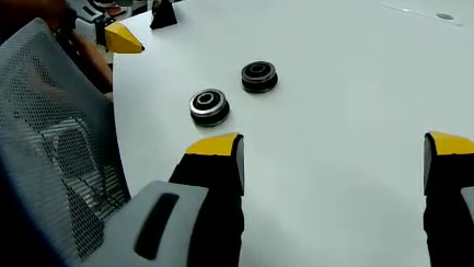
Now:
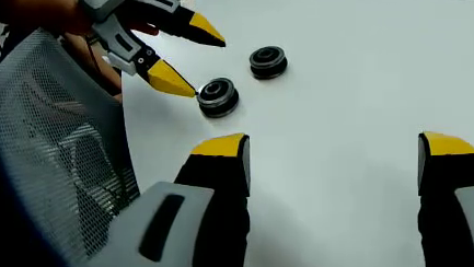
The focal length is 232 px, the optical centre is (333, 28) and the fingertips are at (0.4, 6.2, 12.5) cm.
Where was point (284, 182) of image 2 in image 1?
[272, 193]
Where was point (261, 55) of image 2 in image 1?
[252, 69]
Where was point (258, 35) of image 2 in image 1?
[251, 47]
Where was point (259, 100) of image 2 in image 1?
[250, 112]
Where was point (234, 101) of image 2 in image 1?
[225, 113]
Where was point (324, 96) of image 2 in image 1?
[313, 114]
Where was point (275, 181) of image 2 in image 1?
[263, 194]
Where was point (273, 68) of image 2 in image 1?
[264, 83]
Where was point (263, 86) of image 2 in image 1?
[254, 100]
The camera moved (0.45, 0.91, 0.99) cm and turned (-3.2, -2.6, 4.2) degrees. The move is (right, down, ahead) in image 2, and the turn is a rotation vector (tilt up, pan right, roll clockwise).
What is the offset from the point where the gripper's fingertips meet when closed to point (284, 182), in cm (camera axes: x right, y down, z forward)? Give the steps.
Same point in image 1: (272, 193)
Lens distortion: too large to triangulate
Depth by eye ~ 13.2 cm
Right of the camera ~ -3.4 cm
Down from the camera ~ 10.6 cm
Offset = (right, down, depth) - fingertips = (-3.4, 10.6, 13.2) - (0.4, 6.2, 12.5) = (-3.8, 4.4, 0.7) cm
Between the fingers? no
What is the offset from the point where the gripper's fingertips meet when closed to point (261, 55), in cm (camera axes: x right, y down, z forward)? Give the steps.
Same point in image 1: (252, 69)
Lens distortion: small
Corrected for the turn = (252, 69) rotated by (3.2, 2.6, -4.2) degrees = (267, 61)
Parallax in x = 267 - 261 = 6 px, too small to triangulate
Depth by eye ~ 25.3 cm
Right of the camera ~ -8.3 cm
Down from the camera ~ 3.1 cm
Offset = (right, down, depth) - fingertips = (-8.3, 3.1, 25.3) - (0.4, 6.2, 12.5) = (-8.7, -3.1, 12.8) cm
Between the fingers? no
